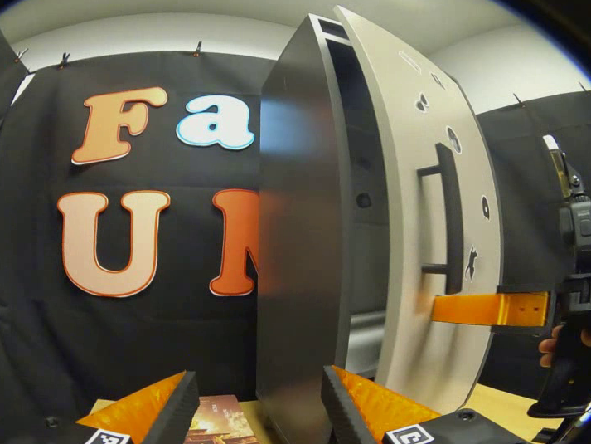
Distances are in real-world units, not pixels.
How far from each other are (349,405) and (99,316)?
2.178ft

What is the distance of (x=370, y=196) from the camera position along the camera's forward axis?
0.663 m

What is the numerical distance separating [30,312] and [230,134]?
2.690ft

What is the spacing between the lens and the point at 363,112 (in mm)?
696

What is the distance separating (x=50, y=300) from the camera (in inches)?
17.28

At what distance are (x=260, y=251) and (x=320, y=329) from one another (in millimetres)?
287

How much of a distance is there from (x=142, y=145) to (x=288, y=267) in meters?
0.541

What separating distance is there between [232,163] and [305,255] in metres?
0.440

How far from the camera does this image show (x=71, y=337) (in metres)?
0.444

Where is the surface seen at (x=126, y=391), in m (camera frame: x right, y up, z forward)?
(-0.449, -0.520, 0.471)

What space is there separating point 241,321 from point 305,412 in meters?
0.368

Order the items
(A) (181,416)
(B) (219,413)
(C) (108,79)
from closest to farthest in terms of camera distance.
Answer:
(A) (181,416)
(B) (219,413)
(C) (108,79)

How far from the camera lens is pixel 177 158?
0.626m

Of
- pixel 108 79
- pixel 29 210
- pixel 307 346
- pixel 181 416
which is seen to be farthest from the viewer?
pixel 108 79

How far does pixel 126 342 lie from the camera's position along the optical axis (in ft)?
1.637

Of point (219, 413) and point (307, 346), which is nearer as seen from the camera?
point (307, 346)

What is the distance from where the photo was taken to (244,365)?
597mm

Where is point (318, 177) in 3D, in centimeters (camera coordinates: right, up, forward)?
(2.9, 6.2, 32.0)

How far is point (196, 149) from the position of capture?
25.51 inches

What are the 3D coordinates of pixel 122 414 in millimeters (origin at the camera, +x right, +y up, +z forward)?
(-70, -91, 64)

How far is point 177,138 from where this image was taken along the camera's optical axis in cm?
63.9

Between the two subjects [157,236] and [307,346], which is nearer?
[307,346]

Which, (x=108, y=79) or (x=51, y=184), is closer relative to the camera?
(x=51, y=184)
